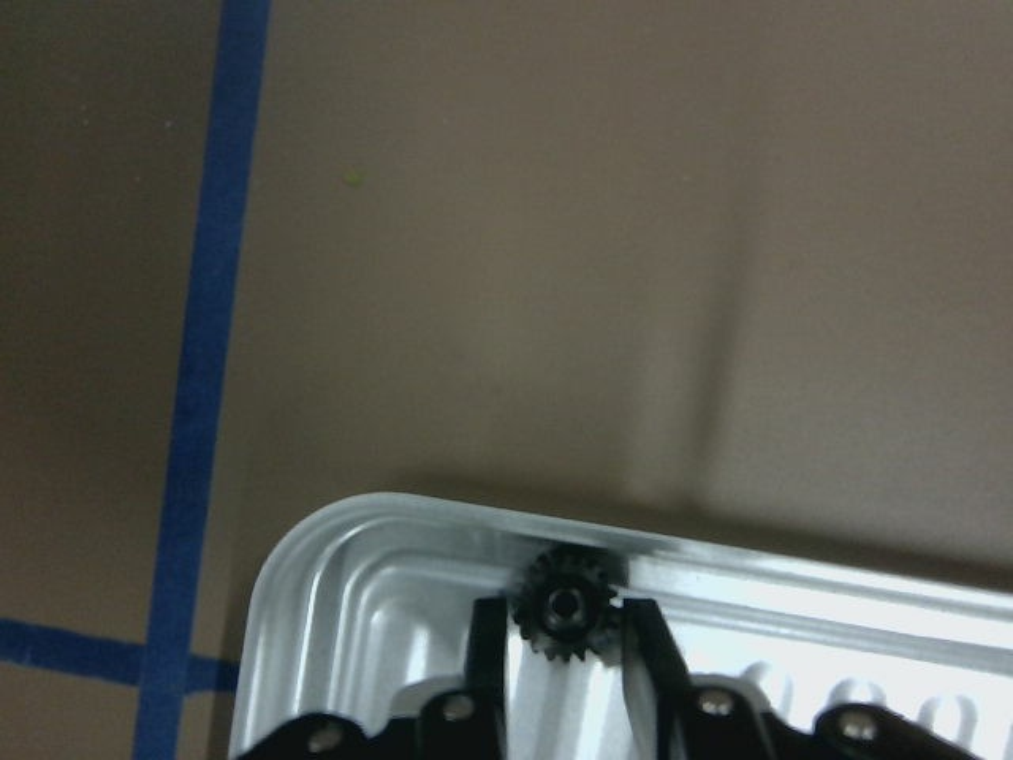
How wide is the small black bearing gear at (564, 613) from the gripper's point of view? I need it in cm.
About 2.0 cm
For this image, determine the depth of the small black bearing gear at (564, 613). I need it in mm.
About 147 mm
